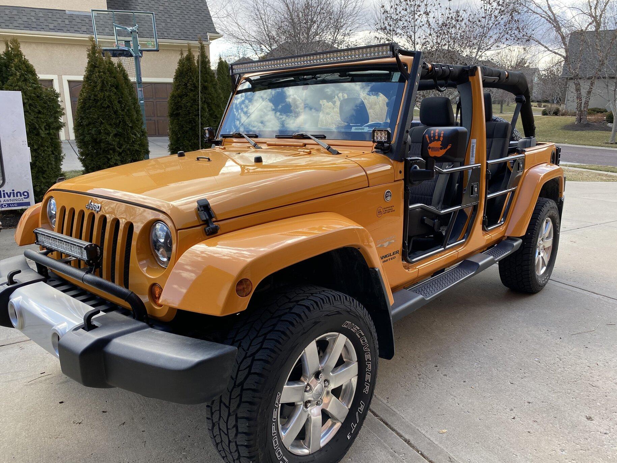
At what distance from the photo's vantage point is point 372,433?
8.22 feet

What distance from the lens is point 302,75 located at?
10.9ft

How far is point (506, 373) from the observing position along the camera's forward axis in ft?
10.1

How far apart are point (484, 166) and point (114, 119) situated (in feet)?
21.7

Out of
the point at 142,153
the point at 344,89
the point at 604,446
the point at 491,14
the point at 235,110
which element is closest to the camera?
the point at 604,446

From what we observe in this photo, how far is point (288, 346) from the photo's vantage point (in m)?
1.87

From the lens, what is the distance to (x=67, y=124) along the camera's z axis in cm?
1880

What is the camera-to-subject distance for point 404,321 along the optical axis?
3.88 m

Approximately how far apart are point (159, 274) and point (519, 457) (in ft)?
6.30

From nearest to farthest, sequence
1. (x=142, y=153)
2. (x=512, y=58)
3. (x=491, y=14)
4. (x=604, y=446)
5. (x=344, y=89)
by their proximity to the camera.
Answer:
(x=604, y=446), (x=344, y=89), (x=142, y=153), (x=491, y=14), (x=512, y=58)

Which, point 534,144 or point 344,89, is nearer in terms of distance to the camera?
point 344,89

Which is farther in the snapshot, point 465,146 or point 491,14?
point 491,14

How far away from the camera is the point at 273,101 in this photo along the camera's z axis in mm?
3404

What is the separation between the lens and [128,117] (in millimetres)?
8281

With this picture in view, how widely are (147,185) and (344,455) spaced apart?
1.60 metres

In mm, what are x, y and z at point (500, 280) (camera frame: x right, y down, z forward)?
(1909, 491, 4745)

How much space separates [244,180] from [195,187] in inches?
9.3

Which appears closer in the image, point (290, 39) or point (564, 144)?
point (290, 39)

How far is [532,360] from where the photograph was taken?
3253mm

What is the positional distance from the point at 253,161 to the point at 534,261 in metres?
2.84

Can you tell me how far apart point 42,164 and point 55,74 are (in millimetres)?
13949

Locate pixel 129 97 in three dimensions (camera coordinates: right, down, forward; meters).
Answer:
(-3.11, -2.33, 8.24)

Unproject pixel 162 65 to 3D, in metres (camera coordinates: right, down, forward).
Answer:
(-6.19, -7.05, 20.17)
